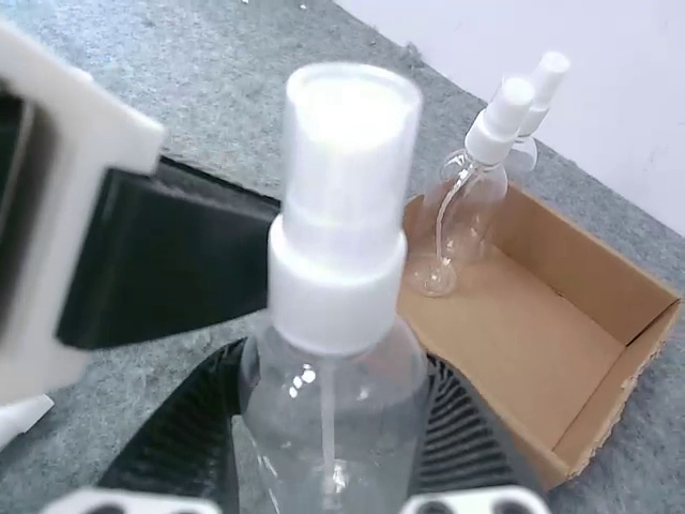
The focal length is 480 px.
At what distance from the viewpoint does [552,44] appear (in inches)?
16.85

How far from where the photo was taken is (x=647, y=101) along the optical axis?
40.1 centimetres

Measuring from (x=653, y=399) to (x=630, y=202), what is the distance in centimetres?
21.1

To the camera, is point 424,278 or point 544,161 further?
point 544,161

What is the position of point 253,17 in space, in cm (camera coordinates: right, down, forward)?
(-10.5, -25.5, 51.3)

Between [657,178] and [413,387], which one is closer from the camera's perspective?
[413,387]

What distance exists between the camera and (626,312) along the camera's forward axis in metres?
0.333

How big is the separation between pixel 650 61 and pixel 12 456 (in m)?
0.493

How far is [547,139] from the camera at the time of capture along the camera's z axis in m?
0.479

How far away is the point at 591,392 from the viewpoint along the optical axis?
31.6 centimetres

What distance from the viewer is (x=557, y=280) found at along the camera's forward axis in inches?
14.11

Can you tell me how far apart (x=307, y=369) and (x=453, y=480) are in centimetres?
3.4

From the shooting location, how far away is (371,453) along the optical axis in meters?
0.107

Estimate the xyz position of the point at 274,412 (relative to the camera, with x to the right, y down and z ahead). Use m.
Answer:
(-0.017, 0.033, 0.104)

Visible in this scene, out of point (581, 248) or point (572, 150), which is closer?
point (581, 248)

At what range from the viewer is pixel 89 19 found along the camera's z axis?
1.531ft

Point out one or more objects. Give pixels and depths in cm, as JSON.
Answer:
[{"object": "bottle", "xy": [330, 365], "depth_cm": 9.8}]

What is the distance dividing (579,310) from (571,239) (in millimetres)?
58
